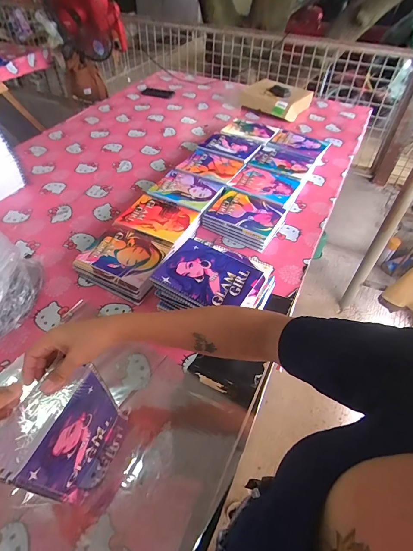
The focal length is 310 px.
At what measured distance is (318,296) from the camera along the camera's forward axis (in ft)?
6.637

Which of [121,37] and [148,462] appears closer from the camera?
[148,462]

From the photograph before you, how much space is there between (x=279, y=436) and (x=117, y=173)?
4.256 ft

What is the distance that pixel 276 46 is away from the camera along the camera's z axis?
5.787ft

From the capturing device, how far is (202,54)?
190.6 cm

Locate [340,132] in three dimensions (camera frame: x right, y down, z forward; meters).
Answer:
(0.655, -0.697, 1.525)

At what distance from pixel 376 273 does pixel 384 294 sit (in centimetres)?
47.9

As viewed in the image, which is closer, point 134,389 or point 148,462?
point 148,462

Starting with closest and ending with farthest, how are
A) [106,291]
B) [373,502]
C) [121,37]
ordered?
1. [373,502]
2. [106,291]
3. [121,37]

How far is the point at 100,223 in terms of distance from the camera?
959mm

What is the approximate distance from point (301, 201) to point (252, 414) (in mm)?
741

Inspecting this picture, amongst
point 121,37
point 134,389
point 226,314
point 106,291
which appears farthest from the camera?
point 121,37

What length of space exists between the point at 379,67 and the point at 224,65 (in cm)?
88.1

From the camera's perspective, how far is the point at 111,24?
6.107 ft

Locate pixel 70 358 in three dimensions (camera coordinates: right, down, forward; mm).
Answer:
(-183, 111, 422)

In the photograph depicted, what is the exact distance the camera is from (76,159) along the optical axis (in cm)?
123.2

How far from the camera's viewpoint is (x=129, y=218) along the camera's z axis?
909 mm

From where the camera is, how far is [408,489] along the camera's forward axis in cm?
20.3

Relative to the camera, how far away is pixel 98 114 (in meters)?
1.535

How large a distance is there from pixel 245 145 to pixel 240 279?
78.0 centimetres

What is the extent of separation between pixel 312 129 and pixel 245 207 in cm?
83.0

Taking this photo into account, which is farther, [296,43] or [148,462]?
[296,43]

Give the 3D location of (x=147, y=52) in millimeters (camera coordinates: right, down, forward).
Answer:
(-387, -1463, 2057)
